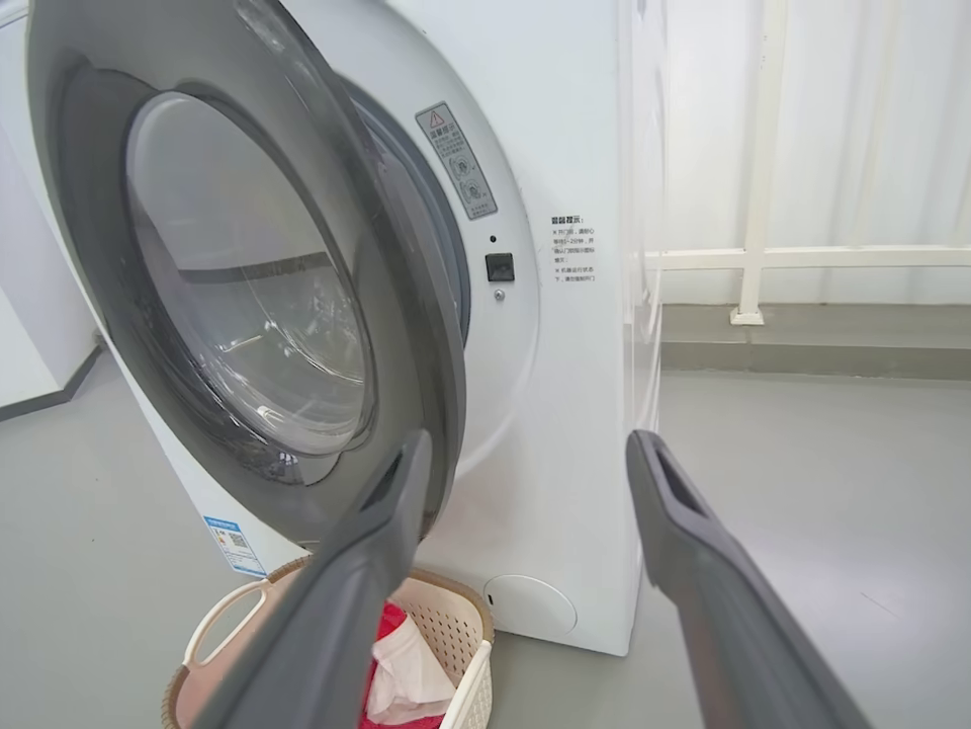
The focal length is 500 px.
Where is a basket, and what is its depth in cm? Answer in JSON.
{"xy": [444, 605], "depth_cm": 52.0}
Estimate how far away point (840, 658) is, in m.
0.532
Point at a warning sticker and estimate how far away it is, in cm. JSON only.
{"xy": [435, 119], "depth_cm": 35.8}
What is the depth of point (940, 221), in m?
1.063
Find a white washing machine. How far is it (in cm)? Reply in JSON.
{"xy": [354, 188], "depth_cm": 24.9}
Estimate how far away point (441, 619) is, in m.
0.524
